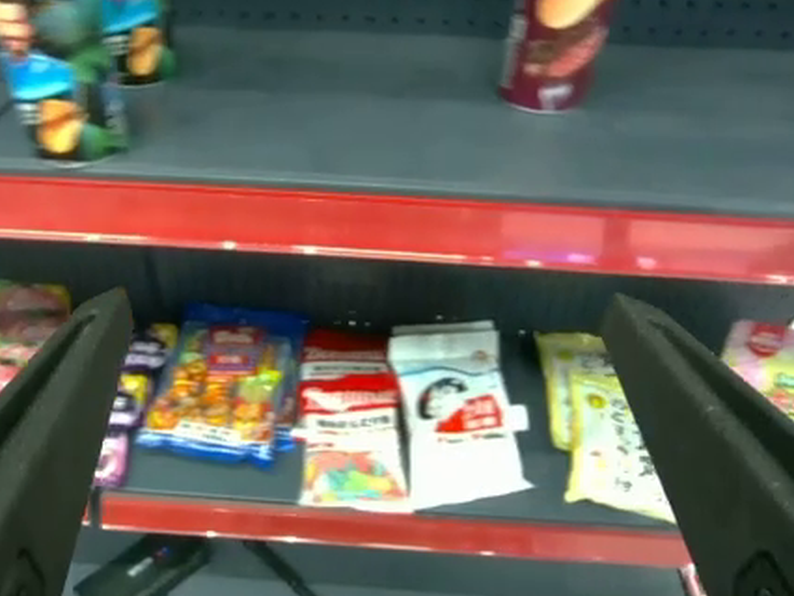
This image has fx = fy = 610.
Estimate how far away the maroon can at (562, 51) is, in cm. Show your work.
Actual size ≈ 6.6 cm
Edge pixels: (505, 43), (596, 56)
Size in the image = √((596 - 505)² + (56 - 43)²) = 92 px
Distance from the camera = focal length × actual size / size in the image = 610 × 6.6 / 92 = 43.8 cm
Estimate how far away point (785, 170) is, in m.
0.41
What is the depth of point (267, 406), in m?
0.72
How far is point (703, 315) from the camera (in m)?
0.82
